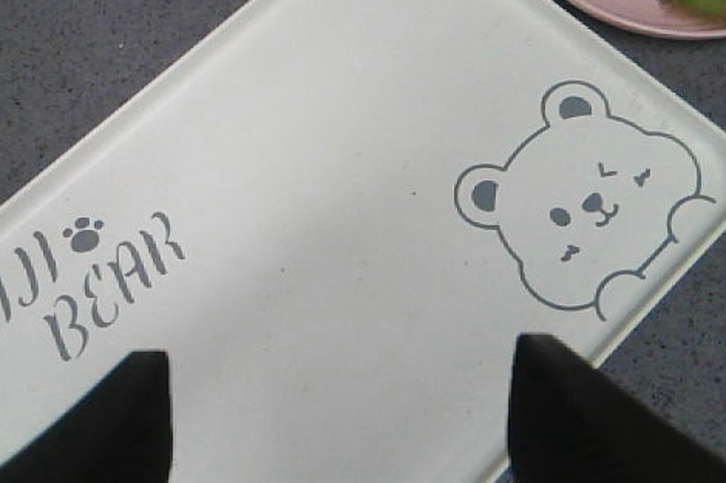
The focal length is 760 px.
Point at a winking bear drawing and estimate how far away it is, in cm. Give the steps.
Location: (581, 206)
Edges: (518, 262), (649, 131)
Apparent size = √((649 - 518)² + (262 - 131)²) = 185 px
True size ≈ 10.0 cm
Depth = focal length · true size / apparent size = 760 · 10.0 / 185 = 41.1 cm
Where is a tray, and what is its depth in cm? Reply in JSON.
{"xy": [400, 170], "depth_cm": 40.2}
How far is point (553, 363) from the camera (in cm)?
10.5
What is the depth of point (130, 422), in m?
0.10
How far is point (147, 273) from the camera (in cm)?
39.1
